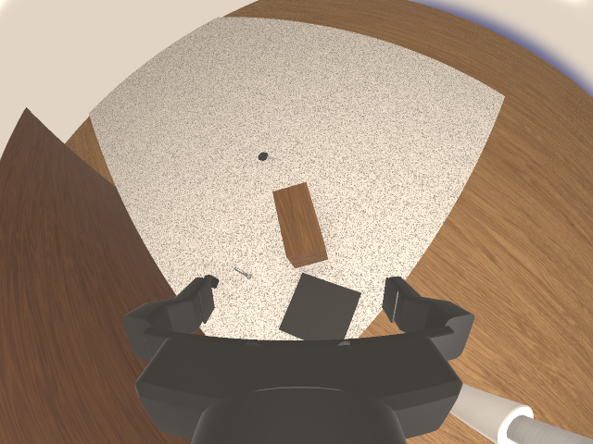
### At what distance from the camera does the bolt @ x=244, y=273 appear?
17.3 inches

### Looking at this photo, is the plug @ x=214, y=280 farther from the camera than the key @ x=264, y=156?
Nope

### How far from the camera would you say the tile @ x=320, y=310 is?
15.3 inches

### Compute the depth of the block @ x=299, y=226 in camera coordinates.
15.3 inches

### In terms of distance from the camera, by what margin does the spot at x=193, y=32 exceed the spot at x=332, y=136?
23.4 inches

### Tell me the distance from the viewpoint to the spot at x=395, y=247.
16.4 inches

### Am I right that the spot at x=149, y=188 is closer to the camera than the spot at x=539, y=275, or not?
Yep

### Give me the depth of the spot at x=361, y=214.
17.9 inches

